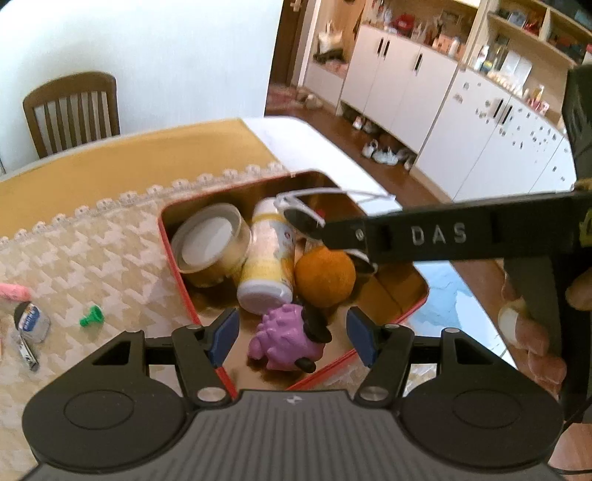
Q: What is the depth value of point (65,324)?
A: 19.1 centimeters
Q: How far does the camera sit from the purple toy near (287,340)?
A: 18.0 centimeters
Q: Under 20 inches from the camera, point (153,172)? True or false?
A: true
